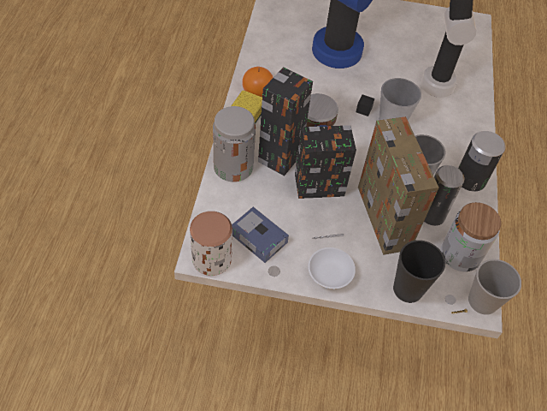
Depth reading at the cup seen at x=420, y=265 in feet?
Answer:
3.9 feet
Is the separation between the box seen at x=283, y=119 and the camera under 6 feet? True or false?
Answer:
True
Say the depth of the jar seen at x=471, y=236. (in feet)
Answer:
3.8 feet
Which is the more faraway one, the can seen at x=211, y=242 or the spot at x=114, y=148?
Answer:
The spot at x=114, y=148
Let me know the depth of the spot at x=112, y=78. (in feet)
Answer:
7.8 feet
